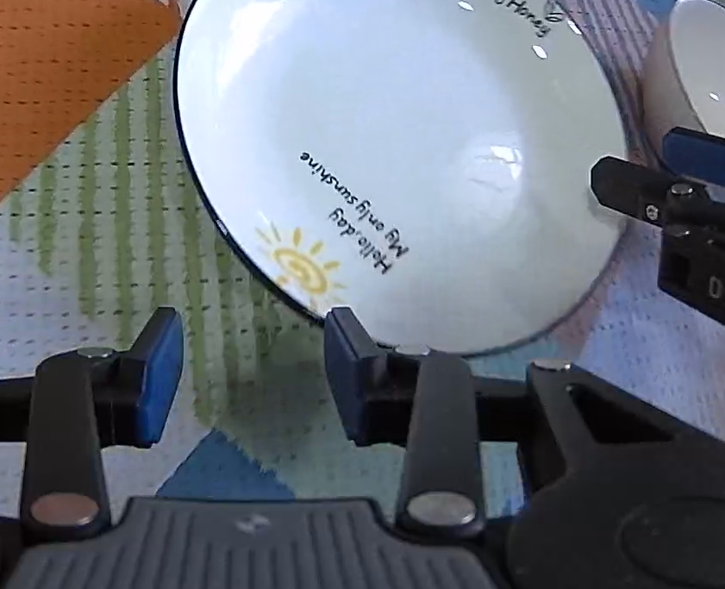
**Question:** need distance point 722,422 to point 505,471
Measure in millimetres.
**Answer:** 145

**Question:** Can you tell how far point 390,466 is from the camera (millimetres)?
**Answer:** 249

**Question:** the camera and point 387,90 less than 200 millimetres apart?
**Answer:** No

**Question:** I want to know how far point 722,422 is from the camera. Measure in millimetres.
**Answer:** 309

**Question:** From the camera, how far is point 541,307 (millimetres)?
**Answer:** 240

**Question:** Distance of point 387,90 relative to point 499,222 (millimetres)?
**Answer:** 72

